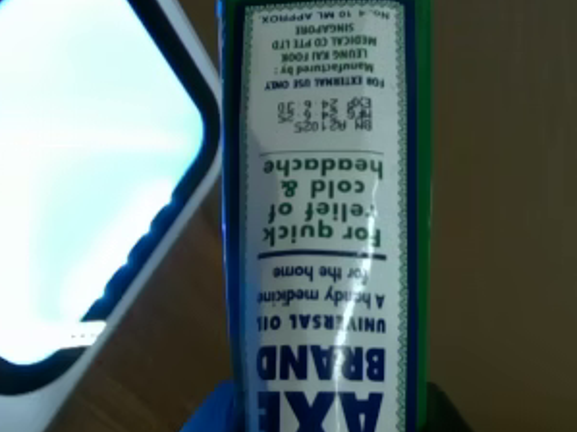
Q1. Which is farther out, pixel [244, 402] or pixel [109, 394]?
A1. Checking pixel [244, 402] against pixel [109, 394], the farther from the camera turns out to be pixel [109, 394].

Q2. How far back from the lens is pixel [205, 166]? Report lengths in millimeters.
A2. Relative to the camera, pixel [205, 166] sits at a depth of 170mm.

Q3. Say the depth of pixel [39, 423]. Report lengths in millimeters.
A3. Measured from the camera, pixel [39, 423] is 143mm away.

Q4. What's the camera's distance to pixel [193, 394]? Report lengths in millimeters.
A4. The range from the camera to pixel [193, 394] is 319mm.

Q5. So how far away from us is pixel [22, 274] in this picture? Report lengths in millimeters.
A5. Looking through the camera, pixel [22, 274] is about 132mm away.

